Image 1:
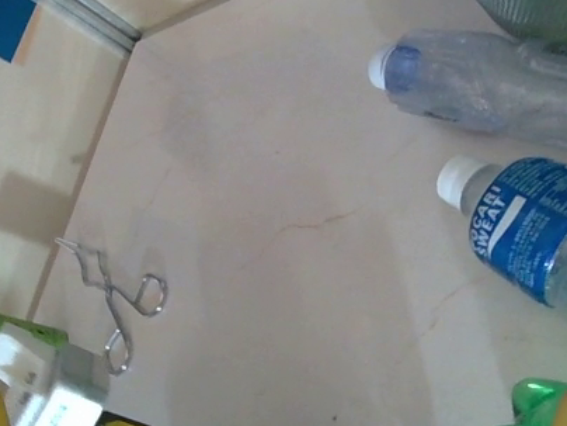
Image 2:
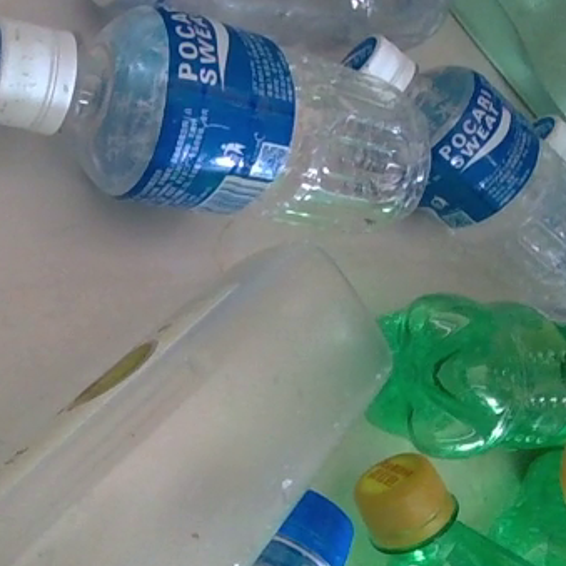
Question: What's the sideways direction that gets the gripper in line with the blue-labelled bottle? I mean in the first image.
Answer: right

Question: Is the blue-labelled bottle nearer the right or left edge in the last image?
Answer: left

